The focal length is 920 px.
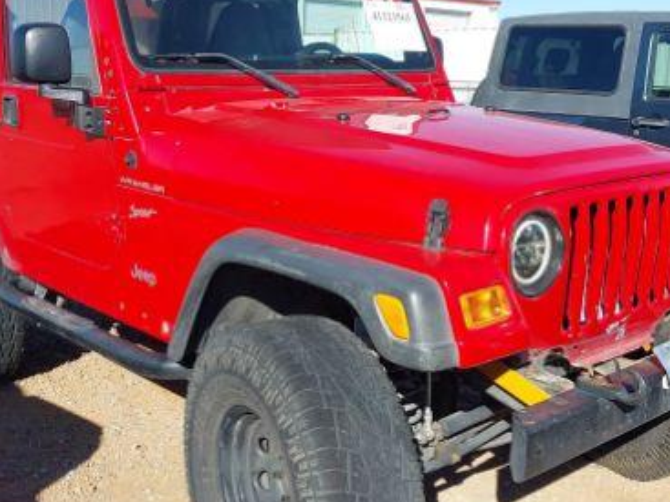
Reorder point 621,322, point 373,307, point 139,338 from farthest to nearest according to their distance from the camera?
point 139,338, point 621,322, point 373,307

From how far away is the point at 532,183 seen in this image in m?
2.55

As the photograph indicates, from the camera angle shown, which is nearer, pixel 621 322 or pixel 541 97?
pixel 621 322

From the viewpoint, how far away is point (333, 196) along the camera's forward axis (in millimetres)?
2716

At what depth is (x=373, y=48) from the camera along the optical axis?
409 centimetres

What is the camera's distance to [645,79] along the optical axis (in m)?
6.43

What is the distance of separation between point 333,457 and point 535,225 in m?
0.84

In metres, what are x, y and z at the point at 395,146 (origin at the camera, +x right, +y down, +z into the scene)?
(0.19, -0.32, 2.86)

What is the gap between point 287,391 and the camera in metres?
2.49

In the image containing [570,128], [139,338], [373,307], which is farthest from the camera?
[139,338]

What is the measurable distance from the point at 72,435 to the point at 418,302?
2.42 meters

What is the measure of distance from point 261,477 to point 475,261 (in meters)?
0.99

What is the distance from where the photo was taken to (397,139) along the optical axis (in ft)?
9.65

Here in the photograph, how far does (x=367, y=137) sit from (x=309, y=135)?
194 millimetres

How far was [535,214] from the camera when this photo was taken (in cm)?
255

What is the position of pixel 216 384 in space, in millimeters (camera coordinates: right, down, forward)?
(-359, 404, 2794)

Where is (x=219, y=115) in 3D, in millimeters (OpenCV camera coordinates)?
(-414, -487, 3332)

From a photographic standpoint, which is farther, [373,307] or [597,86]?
[597,86]

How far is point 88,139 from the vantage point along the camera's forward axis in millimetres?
3521

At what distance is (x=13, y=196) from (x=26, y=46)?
106cm

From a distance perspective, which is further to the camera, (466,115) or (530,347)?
(466,115)

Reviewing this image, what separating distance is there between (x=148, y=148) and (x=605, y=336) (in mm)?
1674

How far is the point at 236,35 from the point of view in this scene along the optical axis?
3.67 m
